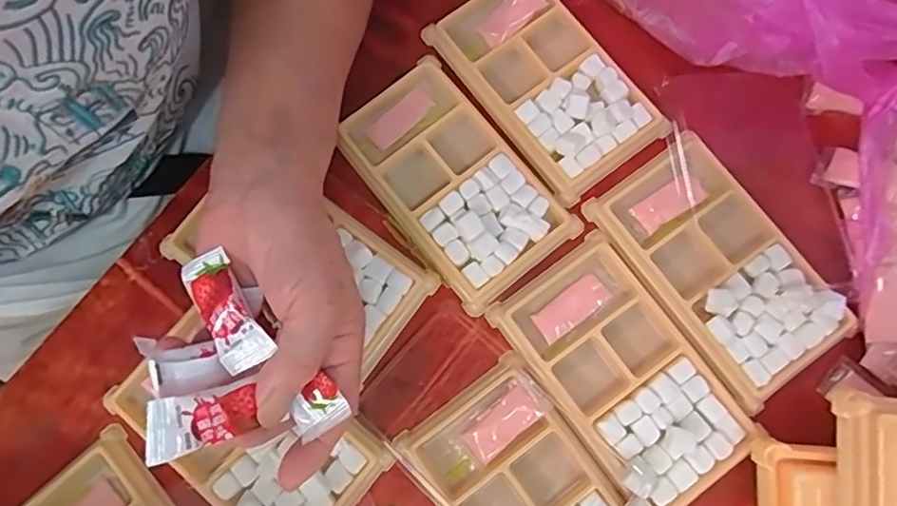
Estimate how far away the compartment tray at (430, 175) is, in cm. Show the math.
Edges: (378, 94), (526, 272)
Physical size ≈ 13.0 cm
Size in pixels = √((526 − 378)² + (272 − 94)²) = 231 px
Focal length ≈ 590 px
Depth = focal length × physical size / size in pixels = 590 × 13.0 / 231 = 33.2 cm
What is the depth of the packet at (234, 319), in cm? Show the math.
Edges: (195, 257), (255, 367)
Physical size ≈ 5.6 cm
Size in pixels = √((255 − 195)² + (367 − 257)²) = 125 px
Depth = focal length × physical size / size in pixels = 590 × 5.6 / 125 = 26.4 cm
